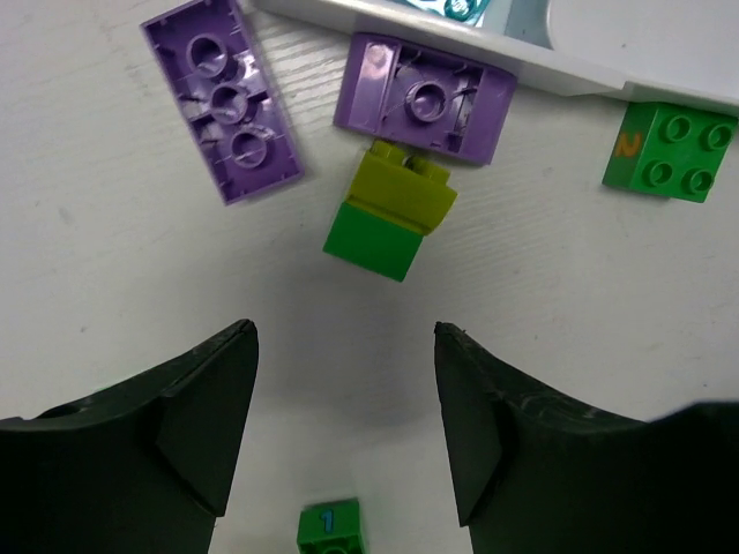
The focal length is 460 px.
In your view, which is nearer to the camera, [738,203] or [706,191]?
[706,191]

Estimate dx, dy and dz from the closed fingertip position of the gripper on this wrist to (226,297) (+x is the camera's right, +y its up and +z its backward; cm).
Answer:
(-5.4, 1.0, -5.1)

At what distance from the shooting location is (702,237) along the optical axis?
195mm

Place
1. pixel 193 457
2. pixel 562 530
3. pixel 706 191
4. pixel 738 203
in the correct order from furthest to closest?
pixel 738 203
pixel 706 191
pixel 193 457
pixel 562 530

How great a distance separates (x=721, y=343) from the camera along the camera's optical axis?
212mm

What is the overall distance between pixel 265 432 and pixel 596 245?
17.7 centimetres

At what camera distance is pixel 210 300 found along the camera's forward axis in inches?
7.90

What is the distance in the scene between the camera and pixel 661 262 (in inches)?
7.81

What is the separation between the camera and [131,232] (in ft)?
0.623

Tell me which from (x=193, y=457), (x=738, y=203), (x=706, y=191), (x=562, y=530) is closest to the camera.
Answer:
(x=562, y=530)

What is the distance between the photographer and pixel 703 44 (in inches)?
6.53

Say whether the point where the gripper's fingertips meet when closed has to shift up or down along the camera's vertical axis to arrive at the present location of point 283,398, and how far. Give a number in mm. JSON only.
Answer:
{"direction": "down", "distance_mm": 40}

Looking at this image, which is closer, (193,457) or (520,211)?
(193,457)

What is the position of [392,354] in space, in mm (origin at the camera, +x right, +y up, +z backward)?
(14, -34, -211)

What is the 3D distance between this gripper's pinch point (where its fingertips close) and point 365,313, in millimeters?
55

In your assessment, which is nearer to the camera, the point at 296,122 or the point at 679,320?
the point at 296,122

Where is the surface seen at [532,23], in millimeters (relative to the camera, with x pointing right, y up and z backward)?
(54, 81, -140)

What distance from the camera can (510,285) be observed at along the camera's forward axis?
201 millimetres

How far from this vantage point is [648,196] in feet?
0.619

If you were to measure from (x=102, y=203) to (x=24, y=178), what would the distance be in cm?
3.1

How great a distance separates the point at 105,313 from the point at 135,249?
0.035 metres

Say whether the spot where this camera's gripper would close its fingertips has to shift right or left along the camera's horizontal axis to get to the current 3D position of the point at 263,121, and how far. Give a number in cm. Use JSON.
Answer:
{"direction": "left", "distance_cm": 2.9}

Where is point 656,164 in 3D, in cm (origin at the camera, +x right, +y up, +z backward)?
(10.7, 4.2, -16.2)

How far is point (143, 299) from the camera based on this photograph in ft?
0.656

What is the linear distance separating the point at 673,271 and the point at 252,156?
18.7 centimetres

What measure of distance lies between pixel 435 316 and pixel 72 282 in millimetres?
161

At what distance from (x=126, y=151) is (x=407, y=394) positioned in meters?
0.162
